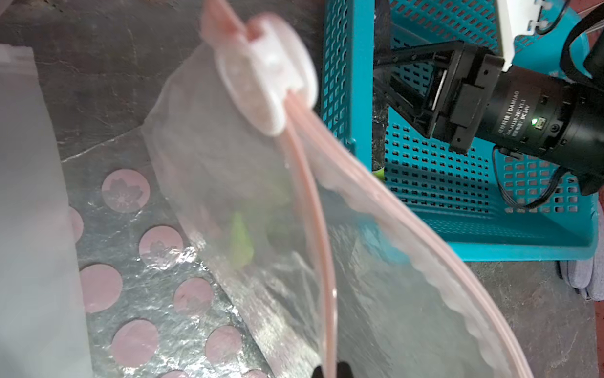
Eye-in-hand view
viewer distance to the point at (56, 119): 21.0 cm
lens-to-point at (189, 357) distance: 23.2 cm
distance the point at (83, 69) to the point at (189, 357): 18.8 cm
more distant of the point at (540, 303) / the point at (510, 81): the point at (540, 303)
